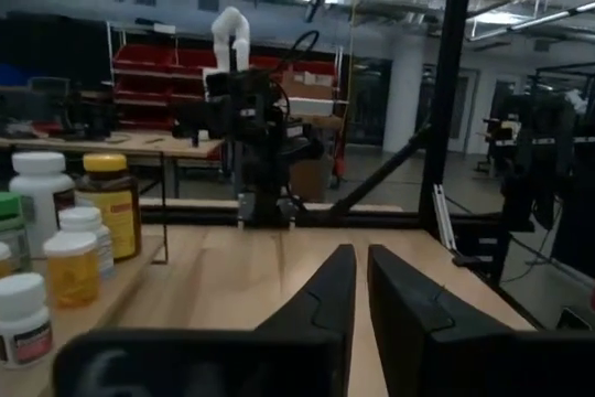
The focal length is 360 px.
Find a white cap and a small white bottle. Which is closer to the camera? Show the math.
White cap: pixel (18, 291), depth ~ 27.6 cm
Small white bottle: pixel (42, 183), depth ~ 44.1 cm
Depths: 27.6 < 44.1
Closer to the camera: white cap
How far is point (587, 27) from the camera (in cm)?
463.1
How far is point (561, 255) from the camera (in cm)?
250.6
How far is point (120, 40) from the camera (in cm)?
377.3
